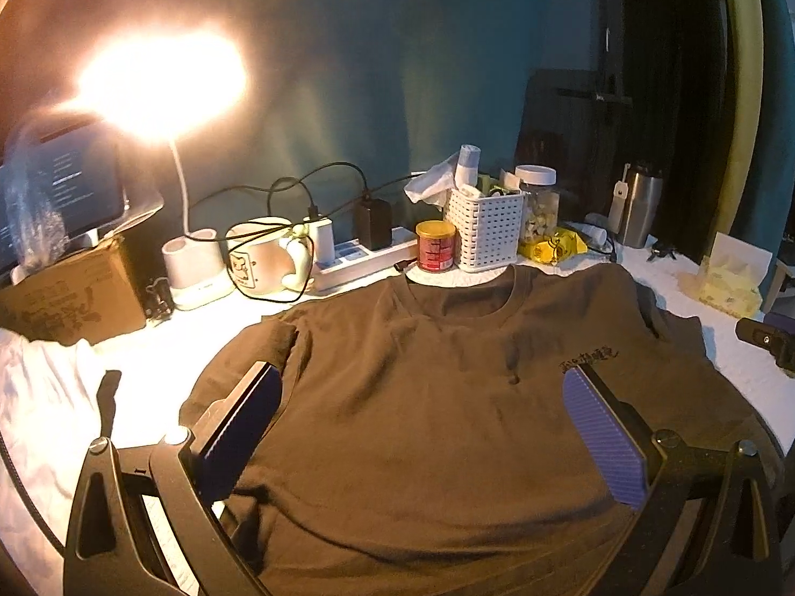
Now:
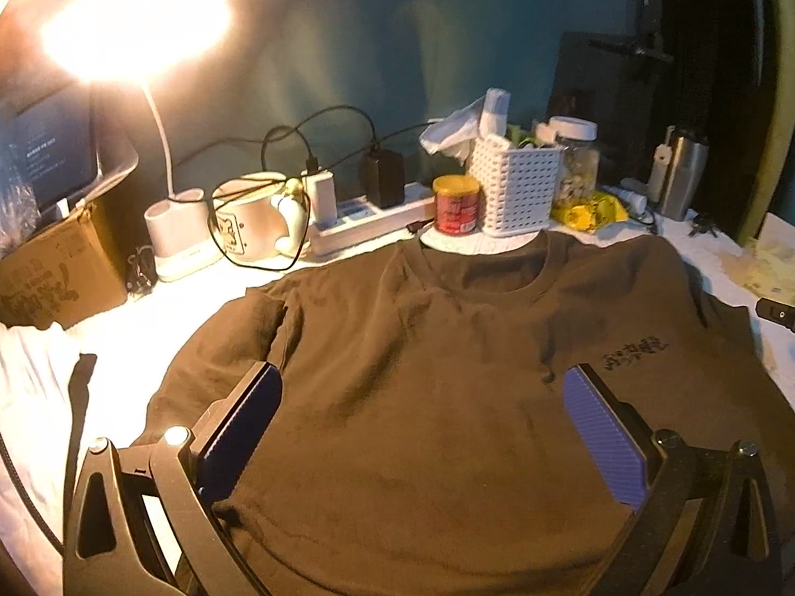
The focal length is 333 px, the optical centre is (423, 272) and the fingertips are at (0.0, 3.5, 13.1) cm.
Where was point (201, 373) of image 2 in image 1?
[230, 382]
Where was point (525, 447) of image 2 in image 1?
[497, 432]
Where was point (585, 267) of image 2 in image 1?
[547, 293]
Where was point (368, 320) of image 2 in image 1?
[366, 340]
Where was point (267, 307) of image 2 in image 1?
[282, 330]
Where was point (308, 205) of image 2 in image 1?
[311, 247]
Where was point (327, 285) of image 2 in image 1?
[330, 313]
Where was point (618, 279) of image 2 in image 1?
[575, 301]
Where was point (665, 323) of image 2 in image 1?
[617, 335]
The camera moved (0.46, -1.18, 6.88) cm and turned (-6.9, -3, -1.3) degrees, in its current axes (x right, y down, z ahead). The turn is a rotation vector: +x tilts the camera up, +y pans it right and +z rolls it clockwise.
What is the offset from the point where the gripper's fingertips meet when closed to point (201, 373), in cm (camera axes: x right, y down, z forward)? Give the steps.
Same point in image 1: (230, 382)
Lens distortion: too large to triangulate
Depth ≈ 20.4 cm
Right of the camera ≈ -17.0 cm
Down from the camera ≈ 7.8 cm
Offset = (right, down, depth) - fingertips = (-17.0, 7.8, 20.4) - (0.0, 3.5, 13.1) = (-17.0, 4.3, 7.3) cm
Would the fingertips close on that exact spot? no
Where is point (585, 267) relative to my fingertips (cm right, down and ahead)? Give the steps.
Same point in image 1: (547, 293)
Lens distortion: too large to triangulate
Depth ≈ 31.7 cm
Right of the camera ≈ 16.9 cm
Down from the camera ≈ -0.5 cm
Offset = (right, down, depth) - fingertips = (16.9, -0.5, 31.7) - (0.0, 3.5, 13.1) = (16.9, -4.0, 18.6) cm
Would the fingertips close on that exact spot? no
